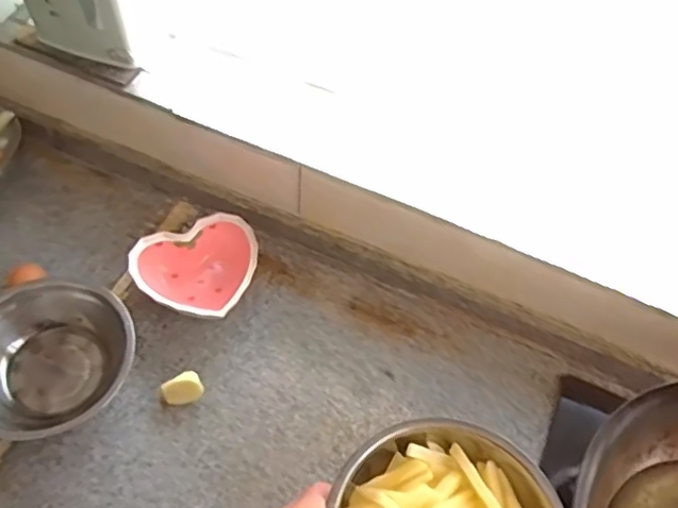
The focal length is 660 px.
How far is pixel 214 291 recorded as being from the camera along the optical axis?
2.689 ft

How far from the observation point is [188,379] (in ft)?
2.386

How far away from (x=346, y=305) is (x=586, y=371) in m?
0.299

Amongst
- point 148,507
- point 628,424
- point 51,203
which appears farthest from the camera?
point 51,203

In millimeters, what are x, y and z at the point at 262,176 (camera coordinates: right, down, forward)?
(-114, -115, 991)

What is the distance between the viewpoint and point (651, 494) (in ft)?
2.120

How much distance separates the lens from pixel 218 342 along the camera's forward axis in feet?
2.569

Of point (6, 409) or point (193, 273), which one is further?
point (193, 273)

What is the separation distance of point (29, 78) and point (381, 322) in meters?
0.579

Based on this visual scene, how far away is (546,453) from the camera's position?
0.738 m

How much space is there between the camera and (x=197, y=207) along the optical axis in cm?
89.0

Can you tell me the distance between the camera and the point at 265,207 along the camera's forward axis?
0.857 metres

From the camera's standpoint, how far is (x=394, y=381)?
0.773 m

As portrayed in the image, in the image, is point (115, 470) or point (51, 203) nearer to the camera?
point (115, 470)

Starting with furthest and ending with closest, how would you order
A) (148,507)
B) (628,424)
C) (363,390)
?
1. (363,390)
2. (148,507)
3. (628,424)

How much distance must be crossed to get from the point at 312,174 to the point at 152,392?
12.06 inches

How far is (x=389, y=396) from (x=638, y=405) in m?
0.268

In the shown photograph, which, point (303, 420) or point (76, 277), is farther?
point (76, 277)

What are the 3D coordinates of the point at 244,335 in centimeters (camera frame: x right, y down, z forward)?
(-11.3, 9.7, 78.9)

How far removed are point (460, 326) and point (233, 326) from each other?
27.3 cm

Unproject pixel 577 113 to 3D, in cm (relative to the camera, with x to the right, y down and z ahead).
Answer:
(24.3, -14.4, 67.8)

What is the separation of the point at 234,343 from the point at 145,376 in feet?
0.353

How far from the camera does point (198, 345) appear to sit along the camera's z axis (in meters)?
0.780
